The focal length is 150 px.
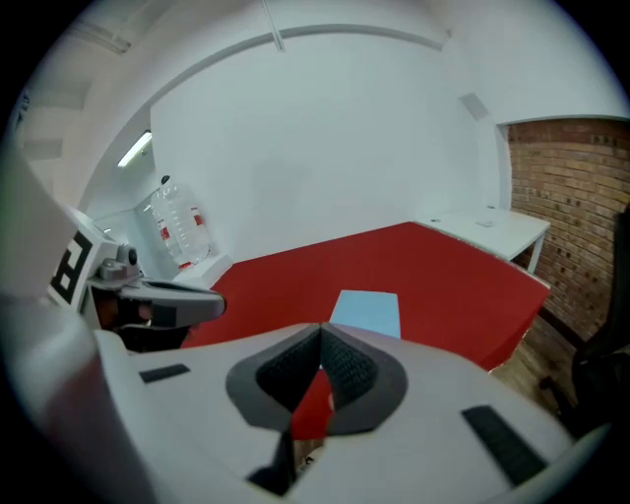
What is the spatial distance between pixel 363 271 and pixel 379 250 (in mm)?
171

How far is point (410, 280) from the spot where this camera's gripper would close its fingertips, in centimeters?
40.9

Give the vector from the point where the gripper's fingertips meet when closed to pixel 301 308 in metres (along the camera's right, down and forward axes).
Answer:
(-0.041, 0.113, 0.303)

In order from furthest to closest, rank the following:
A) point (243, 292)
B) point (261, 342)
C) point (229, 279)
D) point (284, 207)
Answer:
point (284, 207) > point (229, 279) > point (243, 292) > point (261, 342)

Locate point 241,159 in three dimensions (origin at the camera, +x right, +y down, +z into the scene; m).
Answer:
(-0.422, -0.500, 0.689)

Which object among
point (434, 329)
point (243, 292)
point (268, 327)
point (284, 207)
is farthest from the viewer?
point (284, 207)

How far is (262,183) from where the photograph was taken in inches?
29.39

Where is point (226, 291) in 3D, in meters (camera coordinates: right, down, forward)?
(-0.410, 0.184, 0.592)

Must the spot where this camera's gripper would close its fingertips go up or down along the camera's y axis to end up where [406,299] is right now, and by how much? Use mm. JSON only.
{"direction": "down", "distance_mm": 72}

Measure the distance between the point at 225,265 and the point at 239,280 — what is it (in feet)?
0.88

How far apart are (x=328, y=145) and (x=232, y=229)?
28.86 inches

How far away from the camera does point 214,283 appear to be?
0.69m

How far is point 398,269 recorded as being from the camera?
0.46 m

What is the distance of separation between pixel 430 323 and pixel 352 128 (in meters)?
0.92

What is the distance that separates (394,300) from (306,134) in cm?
85.2

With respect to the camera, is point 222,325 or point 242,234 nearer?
point 222,325

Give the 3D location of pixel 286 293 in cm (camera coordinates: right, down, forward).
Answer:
(-10.8, 14.7, 49.2)

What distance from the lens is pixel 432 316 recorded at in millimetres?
268

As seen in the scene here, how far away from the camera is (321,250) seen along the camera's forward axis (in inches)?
30.38

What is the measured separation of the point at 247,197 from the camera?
30.19 inches

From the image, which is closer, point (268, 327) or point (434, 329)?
point (434, 329)

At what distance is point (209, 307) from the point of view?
0.386 feet

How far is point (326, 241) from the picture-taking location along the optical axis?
875 millimetres

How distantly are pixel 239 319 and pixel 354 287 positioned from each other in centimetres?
37.5

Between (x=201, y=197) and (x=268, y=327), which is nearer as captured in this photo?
(x=268, y=327)

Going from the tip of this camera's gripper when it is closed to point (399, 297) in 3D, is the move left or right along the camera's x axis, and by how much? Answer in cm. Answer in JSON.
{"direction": "right", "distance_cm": 21.7}

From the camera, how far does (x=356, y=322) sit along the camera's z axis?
313 mm
